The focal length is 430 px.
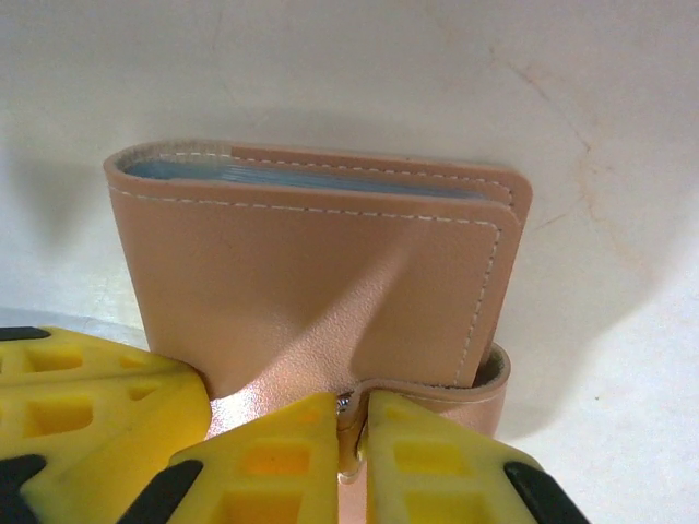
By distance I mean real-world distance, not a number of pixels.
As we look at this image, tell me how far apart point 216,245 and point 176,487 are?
0.04 meters

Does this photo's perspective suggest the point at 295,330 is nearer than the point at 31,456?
No

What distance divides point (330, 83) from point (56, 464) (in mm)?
76

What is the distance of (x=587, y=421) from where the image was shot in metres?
0.11

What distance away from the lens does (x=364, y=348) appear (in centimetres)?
8.6

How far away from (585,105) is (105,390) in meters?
0.10

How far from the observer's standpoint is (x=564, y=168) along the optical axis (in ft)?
0.26

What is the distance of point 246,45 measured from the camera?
76 mm

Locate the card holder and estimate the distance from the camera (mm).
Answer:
[316,274], 79 mm

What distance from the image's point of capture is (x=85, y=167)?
92mm

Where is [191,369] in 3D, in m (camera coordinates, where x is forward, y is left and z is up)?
(0.095, 0.034, -0.024)

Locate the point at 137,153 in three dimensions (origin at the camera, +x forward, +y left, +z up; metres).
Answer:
(0.082, 0.040, 0.021)

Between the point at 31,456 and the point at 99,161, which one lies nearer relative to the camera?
the point at 31,456

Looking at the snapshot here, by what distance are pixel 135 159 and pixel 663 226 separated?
0.336 feet

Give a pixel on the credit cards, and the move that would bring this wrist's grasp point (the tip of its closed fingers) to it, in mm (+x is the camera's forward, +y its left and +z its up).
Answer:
[295, 177], offset (-13, 11, 50)

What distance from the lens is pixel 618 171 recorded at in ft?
0.26

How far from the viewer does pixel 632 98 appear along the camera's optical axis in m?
0.07

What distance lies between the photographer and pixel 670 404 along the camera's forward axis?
0.10m
